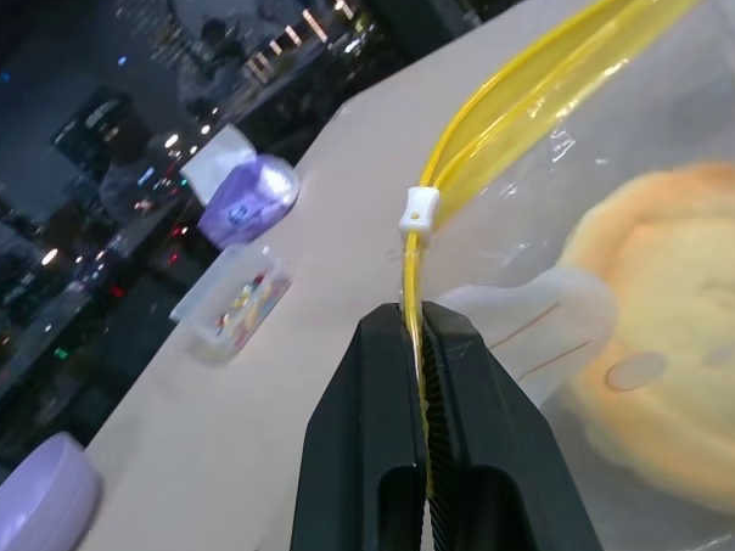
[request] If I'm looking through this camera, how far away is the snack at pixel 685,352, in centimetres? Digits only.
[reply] 13.1
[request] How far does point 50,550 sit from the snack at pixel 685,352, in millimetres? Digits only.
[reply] 427
